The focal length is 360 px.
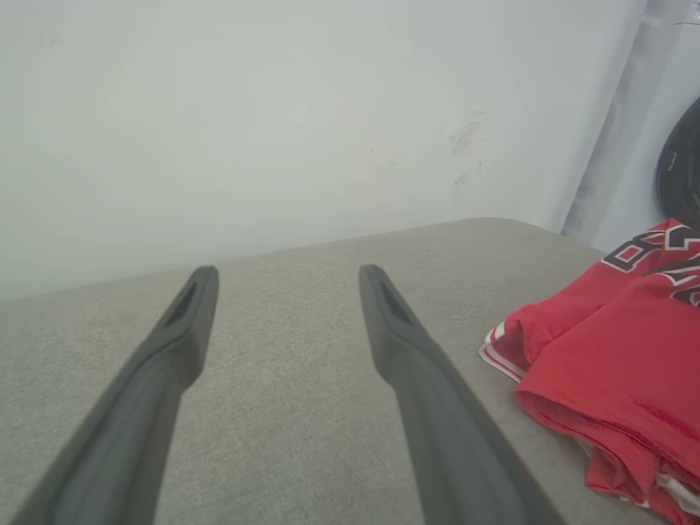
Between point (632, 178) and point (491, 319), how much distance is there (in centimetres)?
84.6

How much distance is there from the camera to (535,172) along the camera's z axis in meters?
0.966

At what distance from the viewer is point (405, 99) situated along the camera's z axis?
66.3cm

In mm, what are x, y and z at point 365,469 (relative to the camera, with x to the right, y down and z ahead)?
(9, 123, 217)

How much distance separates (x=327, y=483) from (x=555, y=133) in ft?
3.278

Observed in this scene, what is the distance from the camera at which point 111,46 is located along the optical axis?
395mm

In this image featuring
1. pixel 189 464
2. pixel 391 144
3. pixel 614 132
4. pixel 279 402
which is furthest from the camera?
pixel 614 132

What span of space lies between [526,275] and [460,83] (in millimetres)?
440

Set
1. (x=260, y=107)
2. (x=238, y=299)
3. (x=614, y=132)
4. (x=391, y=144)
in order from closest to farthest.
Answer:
1. (x=238, y=299)
2. (x=260, y=107)
3. (x=391, y=144)
4. (x=614, y=132)

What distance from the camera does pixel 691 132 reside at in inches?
33.49

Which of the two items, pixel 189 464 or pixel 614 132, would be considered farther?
pixel 614 132

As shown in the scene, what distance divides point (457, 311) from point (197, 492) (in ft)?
0.908

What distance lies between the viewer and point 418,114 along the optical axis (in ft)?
2.279

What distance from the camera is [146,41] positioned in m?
0.413

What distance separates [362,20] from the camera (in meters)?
0.556

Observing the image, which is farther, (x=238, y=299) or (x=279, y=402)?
(x=238, y=299)

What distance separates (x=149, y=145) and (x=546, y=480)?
55.1cm

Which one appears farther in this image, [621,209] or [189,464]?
[621,209]

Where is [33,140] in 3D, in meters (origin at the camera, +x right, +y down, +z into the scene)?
(-0.396, -0.154, 0.390)

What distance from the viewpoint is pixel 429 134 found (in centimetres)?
73.0

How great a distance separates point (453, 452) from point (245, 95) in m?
0.553

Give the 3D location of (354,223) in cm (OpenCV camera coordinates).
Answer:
(0.8, -7.9, 72.9)

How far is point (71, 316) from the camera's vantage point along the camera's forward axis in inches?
12.12
